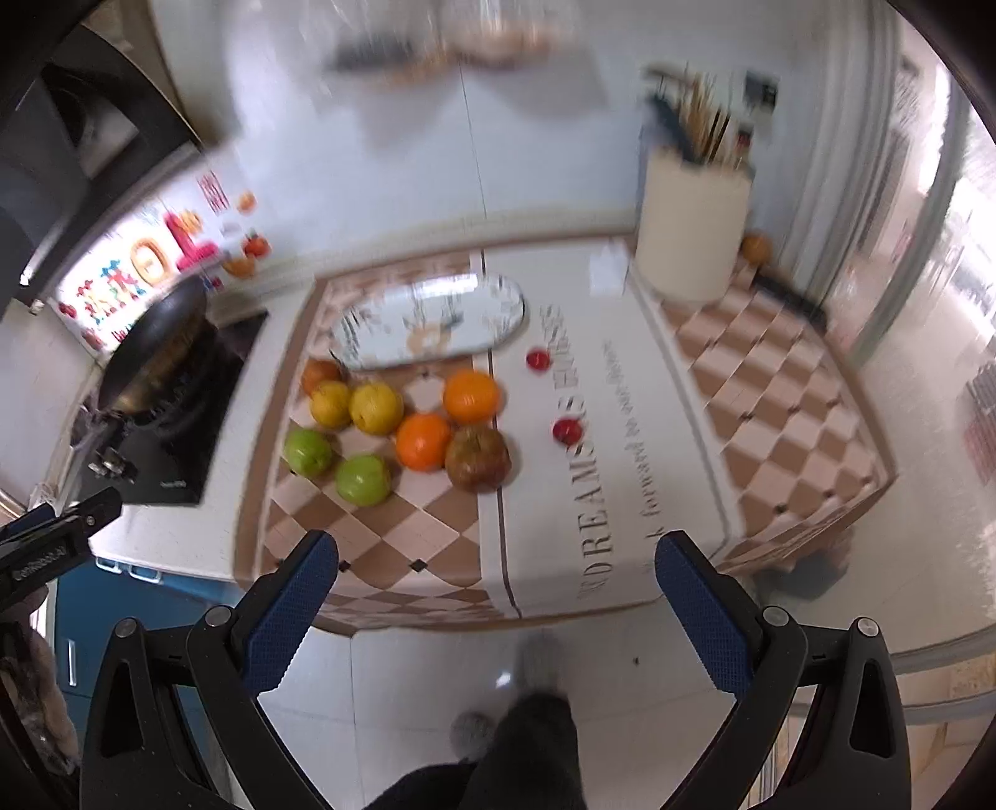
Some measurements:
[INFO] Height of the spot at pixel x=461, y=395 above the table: 40mm.
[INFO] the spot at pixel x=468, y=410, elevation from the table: 32mm.
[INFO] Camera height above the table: 357mm.
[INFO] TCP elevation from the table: 230mm.
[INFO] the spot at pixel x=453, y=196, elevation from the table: 96mm.
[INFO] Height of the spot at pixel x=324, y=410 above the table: 41mm.
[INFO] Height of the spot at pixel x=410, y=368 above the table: 0mm.
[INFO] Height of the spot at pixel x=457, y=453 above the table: 49mm.
